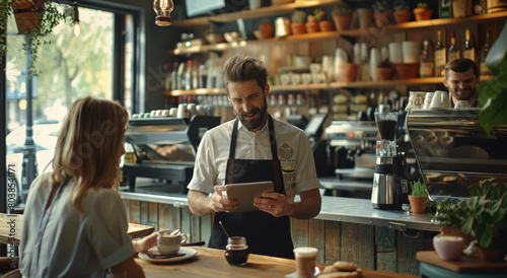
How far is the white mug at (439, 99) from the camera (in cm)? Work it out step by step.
Endpoints: (428, 106), (449, 106)
True size: about 10.2 cm
Size in the image = 449 - 428 = 21 px
Focal length: about 520 px
Depth = focal length * true size / size in the image = 520 * 10.2 / 21 = 252.6 cm
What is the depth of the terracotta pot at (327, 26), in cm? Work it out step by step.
Endpoints: (319, 25), (333, 25)
True size: about 14.8 cm
Size in the image = 333 - 319 = 14 px
Depth = focal length * true size / size in the image = 520 * 14.8 / 14 = 549.7 cm
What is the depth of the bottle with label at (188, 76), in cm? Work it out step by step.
Endpoints: (188, 60), (187, 90)
True size: about 35.9 cm
Size in the image = sqrt((188 - 187)^2 + (90 - 60)^2) = 30 px
Depth = focal length * true size / size in the image = 520 * 35.9 / 30 = 622.3 cm
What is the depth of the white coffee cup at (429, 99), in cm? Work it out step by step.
Endpoints: (430, 92), (425, 109)
True size: about 9.3 cm
Size in the image = sqrt((430 - 425)^2 + (109 - 92)^2) = 18 px
Depth = focal length * true size / size in the image = 520 * 9.3 / 18 = 268.7 cm
